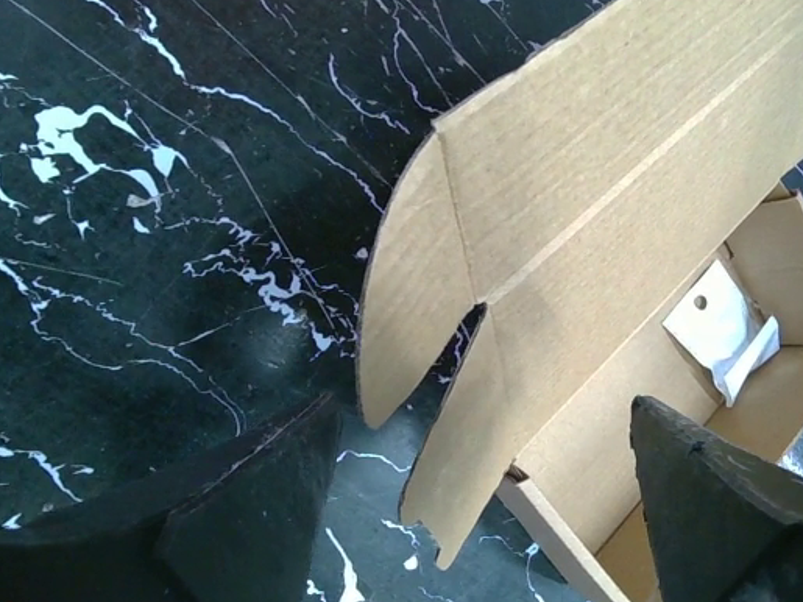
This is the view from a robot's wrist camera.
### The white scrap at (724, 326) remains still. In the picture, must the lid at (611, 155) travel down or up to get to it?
Down

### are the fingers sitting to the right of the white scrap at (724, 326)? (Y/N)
N

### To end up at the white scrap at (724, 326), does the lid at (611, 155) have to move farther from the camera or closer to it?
Farther

